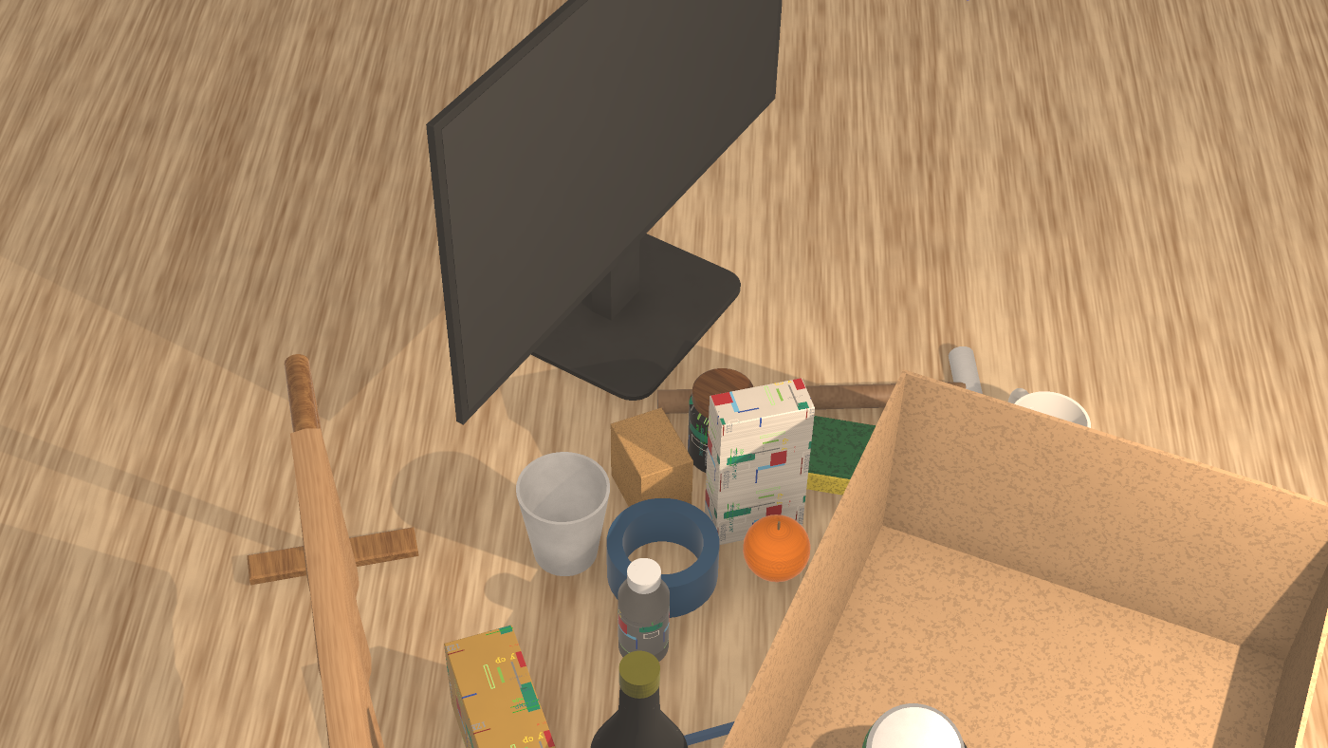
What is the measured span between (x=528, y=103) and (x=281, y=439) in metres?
0.484

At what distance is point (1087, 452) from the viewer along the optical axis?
5.434 ft

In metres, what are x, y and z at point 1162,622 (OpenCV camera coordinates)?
(0.467, 0.233, 1.766)

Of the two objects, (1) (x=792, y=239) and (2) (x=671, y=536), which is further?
(1) (x=792, y=239)

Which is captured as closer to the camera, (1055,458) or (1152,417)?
(1055,458)

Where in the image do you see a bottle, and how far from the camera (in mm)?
[643,610], 1669 mm

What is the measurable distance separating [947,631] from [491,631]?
1.412ft

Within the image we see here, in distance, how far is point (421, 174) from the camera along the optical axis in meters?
2.191

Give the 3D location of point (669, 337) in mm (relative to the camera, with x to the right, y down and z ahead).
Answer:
(6, -39, 2002)

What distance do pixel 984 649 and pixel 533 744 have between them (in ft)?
1.464

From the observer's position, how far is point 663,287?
205.4 centimetres

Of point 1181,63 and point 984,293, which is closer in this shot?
point 984,293

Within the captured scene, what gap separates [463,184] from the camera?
63.20 inches

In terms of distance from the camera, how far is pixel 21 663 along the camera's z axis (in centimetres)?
172.2

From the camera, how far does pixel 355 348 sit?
1.998m

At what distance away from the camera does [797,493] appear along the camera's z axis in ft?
5.897

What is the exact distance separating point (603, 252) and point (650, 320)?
5.42 inches

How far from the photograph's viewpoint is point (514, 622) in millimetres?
1760
